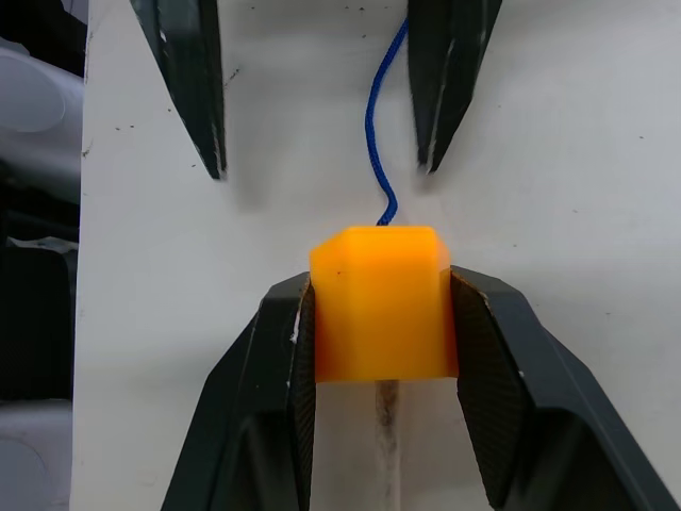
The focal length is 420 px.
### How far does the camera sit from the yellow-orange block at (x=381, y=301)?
0.080 m

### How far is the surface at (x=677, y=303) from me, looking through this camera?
0.103 m

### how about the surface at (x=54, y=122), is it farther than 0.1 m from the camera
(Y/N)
Y

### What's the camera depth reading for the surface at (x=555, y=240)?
0.108 m

